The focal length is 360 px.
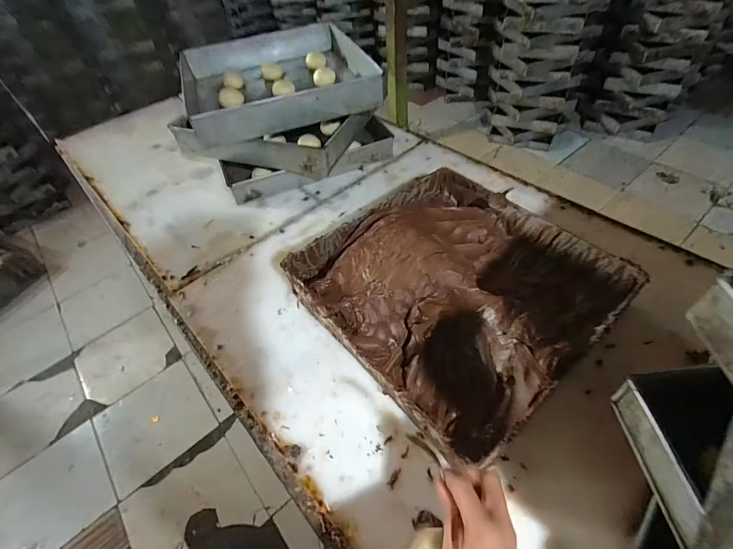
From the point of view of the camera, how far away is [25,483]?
1266 millimetres

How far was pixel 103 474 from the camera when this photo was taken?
130.4 cm

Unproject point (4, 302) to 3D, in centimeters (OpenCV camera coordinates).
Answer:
(-182.8, 14.1, 183.7)

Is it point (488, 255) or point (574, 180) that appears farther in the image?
point (574, 180)

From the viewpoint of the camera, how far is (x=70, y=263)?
2.01m

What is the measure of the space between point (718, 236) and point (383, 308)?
193.4 centimetres

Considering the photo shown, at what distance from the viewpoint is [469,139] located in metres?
2.44

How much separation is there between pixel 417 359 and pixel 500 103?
2.14 metres

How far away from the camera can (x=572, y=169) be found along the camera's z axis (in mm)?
2151

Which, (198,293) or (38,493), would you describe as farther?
(38,493)

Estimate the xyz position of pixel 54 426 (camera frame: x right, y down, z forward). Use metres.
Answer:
(-1.189, 0.581, 1.387)

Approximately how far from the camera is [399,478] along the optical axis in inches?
17.86

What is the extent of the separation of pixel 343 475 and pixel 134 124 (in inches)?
48.10

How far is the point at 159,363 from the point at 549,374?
5.224 feet

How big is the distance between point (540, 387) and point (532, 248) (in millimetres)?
299

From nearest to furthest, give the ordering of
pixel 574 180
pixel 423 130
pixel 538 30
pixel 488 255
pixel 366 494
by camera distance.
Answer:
pixel 366 494 < pixel 488 255 < pixel 538 30 < pixel 574 180 < pixel 423 130

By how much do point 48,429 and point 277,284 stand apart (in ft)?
4.51

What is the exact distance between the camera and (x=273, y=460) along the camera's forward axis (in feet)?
1.60

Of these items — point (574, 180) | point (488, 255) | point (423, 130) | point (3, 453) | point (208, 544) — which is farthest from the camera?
point (423, 130)

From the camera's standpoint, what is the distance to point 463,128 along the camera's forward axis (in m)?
2.49

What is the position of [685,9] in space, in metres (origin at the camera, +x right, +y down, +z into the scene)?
(1.519, -1.261, 1.733)

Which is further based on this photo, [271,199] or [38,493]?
[38,493]

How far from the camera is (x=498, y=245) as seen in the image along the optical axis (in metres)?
0.66
